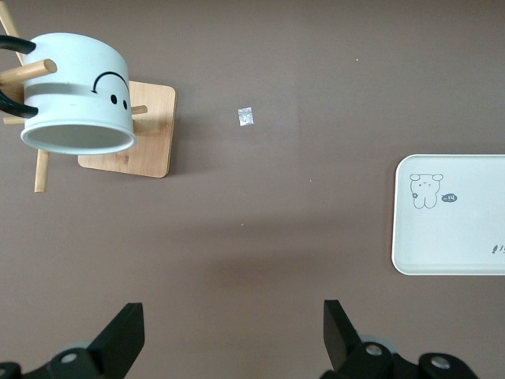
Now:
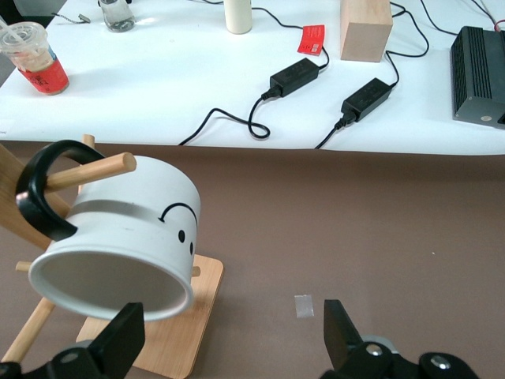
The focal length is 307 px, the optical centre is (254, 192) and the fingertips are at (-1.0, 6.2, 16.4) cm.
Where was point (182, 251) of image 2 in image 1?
[117, 110]
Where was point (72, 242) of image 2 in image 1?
[39, 119]
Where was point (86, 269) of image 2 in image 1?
[59, 132]
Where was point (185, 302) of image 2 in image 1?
[132, 140]
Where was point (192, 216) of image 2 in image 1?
[118, 79]
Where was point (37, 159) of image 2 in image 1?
out of view
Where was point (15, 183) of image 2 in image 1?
out of view
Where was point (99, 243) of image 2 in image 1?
[58, 118]
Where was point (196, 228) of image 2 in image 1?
[125, 86]
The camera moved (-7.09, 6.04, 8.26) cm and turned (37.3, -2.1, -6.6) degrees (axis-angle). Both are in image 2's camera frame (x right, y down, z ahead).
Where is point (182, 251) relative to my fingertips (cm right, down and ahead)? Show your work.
In image 1: (117, 110)
Lens distortion: small
Without the rotation = (117, 110) rotated by (-37.3, 2.1, 6.6) degrees = (125, 302)
Shift in x = 125 - 182 = -57 px
Pixels from centre = 125 - 254 = -129 px
Depth = (focal length · move right - pixels from centre · move ahead) / shift = (307 · (-7.09) - (-129) · 8.26) / (-57) = (-2176.63 - (-1065.54)) / (-57) = -1111.09 / (-57) = 19.5 cm
Right of the camera = (x - centre x) · depth / focal length = (182 - 254) · 19.5 / 307 = -4.6 cm
Down from the camera = (y - centre y) · depth / focal length = (251 - 192) · 19.5 / 307 = 3.7 cm
From the fingertips = (right, down, depth) - fingertips = (-4.6, 3.7, 19.5) - (-1.0, 6.2, 16.4) = (-3.6, -2.5, 3.1) cm
Between the fingers? no
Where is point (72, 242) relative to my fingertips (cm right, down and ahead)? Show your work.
In image 1: (39, 119)
Lens distortion: small
Without the rotation = (39, 119) rotated by (-37.3, 2.1, 6.6) degrees = (46, 301)
Shift in y = 301 - 242 = 59 px
Pixels from centre = 301 - 192 = 109 px
Depth = (focal length · move down - pixels from centre · move ahead) / shift = (307 · 6.04 - 109 · 8.26) / 59 = (1854.28 - 900.34) / 59 = 953.94 / 59 = 16.2 cm
Right of the camera ≈ -9.8 cm
Down from the camera ≈ 2.6 cm
From the fingertips = (right, down, depth) - fingertips = (-9.8, 2.6, 16.2) - (-1.0, 6.2, 16.4) = (-8.8, -3.6, -0.2) cm
Between the fingers? no
